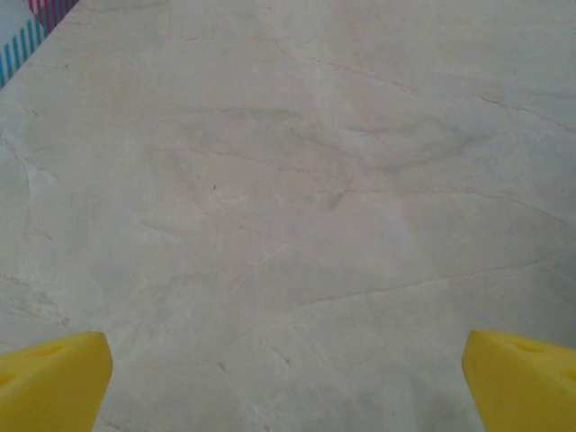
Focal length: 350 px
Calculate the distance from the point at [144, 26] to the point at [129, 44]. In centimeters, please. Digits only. 2.4
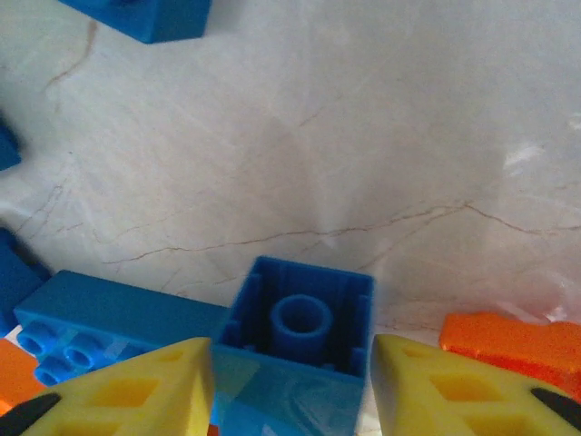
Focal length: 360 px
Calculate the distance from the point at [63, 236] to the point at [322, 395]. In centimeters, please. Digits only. 9.2
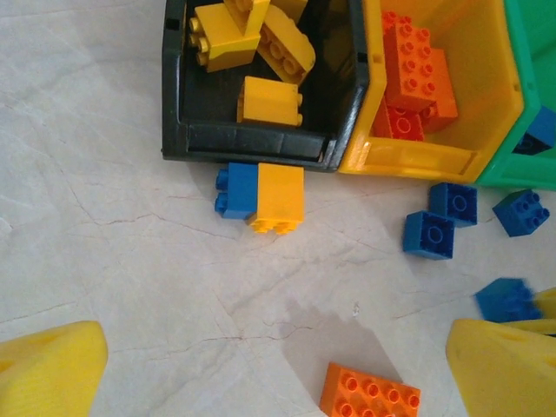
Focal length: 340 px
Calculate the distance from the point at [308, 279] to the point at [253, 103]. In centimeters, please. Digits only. 13.1
